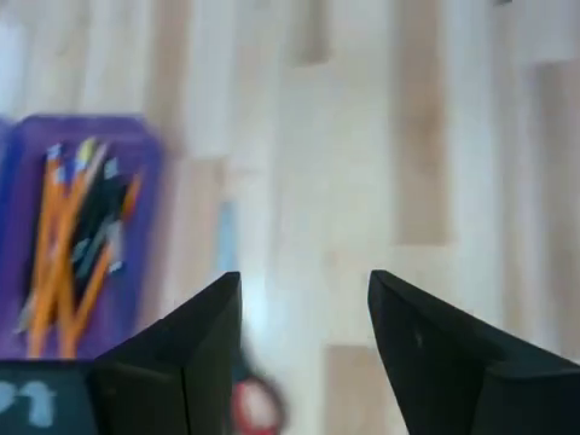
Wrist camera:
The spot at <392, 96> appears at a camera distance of 31 cm.
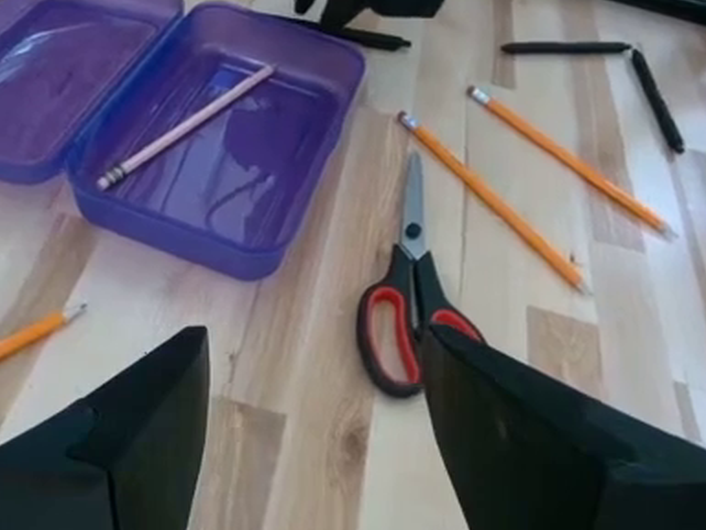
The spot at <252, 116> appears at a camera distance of 43 cm.
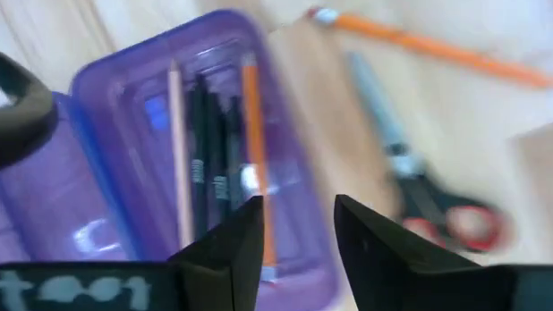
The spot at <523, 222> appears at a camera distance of 22 cm.
